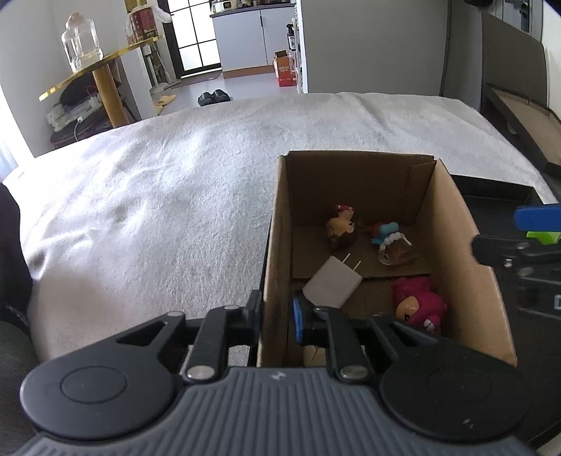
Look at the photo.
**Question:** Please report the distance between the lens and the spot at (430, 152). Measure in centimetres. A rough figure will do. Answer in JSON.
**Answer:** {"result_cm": 38}

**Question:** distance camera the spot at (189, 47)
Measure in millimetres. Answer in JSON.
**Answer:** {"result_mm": 2363}

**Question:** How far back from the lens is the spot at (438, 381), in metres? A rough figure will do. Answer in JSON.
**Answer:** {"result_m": 0.05}

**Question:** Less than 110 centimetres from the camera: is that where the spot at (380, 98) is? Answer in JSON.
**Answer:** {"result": true}

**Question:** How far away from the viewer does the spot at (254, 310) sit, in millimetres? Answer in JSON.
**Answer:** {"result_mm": 108}

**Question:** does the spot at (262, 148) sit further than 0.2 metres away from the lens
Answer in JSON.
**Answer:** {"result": true}

